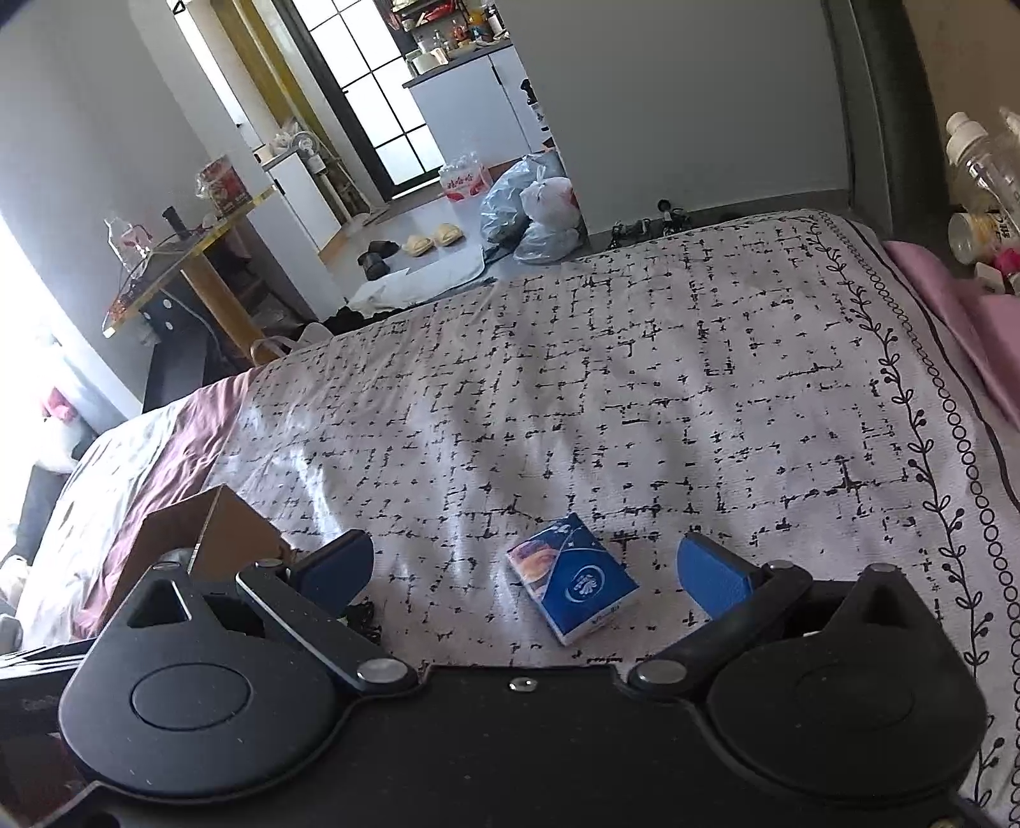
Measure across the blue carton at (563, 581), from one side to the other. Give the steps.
True span ≈ 4.9 cm
Edges: (534, 600), (608, 553)
Span in the image = √((608 − 534)² + (600 − 553)²) = 88 px
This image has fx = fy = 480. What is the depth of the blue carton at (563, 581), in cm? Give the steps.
Depth = focal length × true span ÷ span in the image = 480 × 4.9 ÷ 88 = 26.7 cm
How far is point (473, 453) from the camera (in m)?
0.378
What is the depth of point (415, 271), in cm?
188.6
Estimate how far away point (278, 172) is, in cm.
223.7
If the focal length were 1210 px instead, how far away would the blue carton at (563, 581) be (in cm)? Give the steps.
Depth = focal length × true span ÷ span in the image = 1210 × 4.9 ÷ 88 = 67.4 cm
